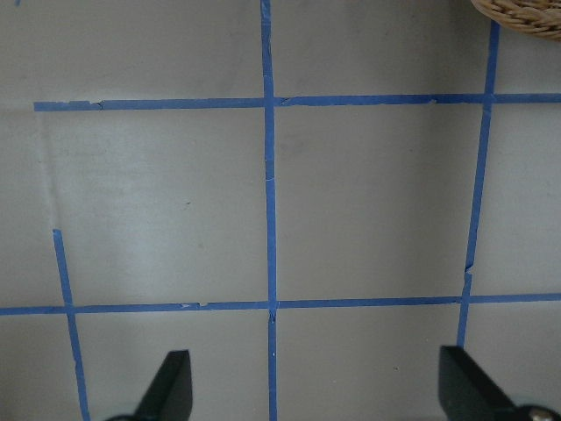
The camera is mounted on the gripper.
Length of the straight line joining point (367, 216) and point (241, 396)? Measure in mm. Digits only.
287
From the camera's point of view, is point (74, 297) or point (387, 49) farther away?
point (74, 297)
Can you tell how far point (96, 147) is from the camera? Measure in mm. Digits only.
446
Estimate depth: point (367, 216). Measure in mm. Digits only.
473
